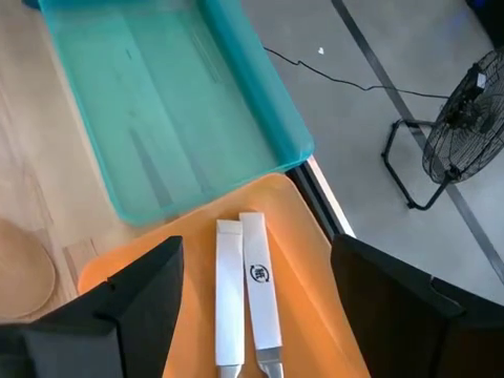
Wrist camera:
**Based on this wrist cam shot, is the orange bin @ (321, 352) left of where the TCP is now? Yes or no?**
no

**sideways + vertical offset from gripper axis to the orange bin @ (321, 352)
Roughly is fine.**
right: 0.07m, down: 0.20m

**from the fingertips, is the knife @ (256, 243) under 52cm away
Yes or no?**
yes

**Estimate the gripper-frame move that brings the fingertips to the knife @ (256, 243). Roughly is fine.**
right: 0.01m, down: 0.11m, forward: 0.19m

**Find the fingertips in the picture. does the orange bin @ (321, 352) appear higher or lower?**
lower

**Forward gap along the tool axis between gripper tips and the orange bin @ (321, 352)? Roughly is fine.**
0.15m

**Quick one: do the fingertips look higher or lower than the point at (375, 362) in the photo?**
higher

